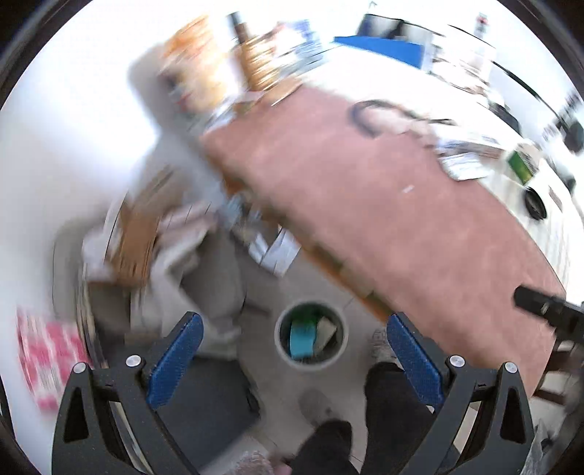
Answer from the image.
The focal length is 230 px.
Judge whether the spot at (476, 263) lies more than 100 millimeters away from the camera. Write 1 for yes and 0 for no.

1

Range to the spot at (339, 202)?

34.8 centimeters

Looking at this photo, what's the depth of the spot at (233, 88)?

48.1 centimeters

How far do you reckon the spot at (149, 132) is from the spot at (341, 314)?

91.0 centimeters

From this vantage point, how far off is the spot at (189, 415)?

46.3 centimeters

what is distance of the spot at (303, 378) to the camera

90.3 centimeters

